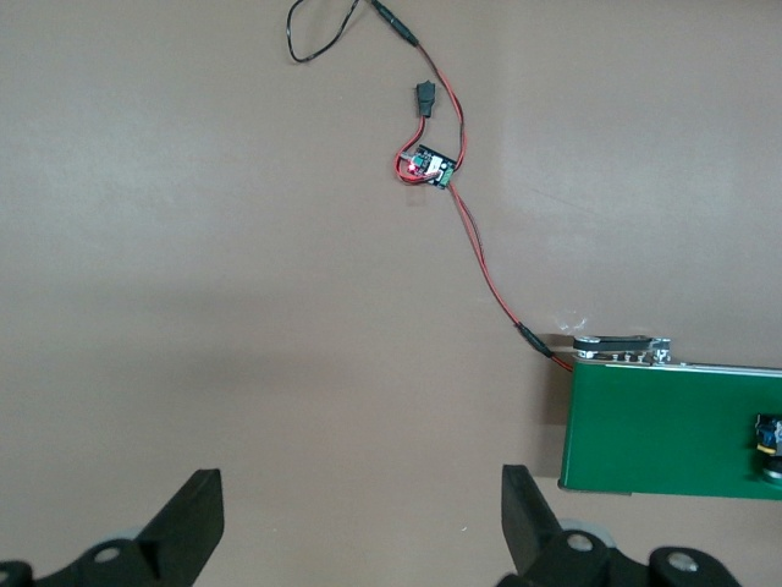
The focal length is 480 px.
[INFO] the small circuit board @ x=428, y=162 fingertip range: 18 inches
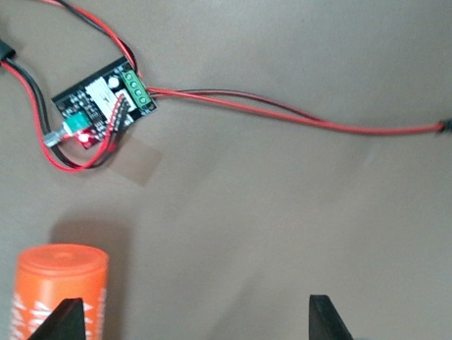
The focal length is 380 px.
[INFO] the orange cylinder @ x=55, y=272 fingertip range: 3 inches
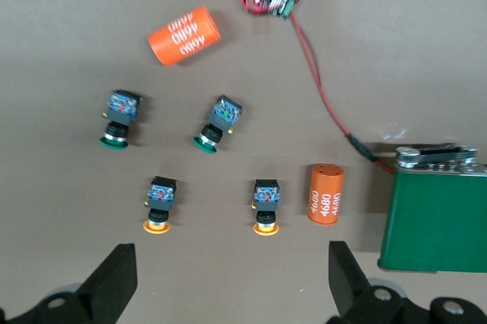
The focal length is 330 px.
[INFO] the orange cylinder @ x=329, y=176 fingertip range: 12 inches
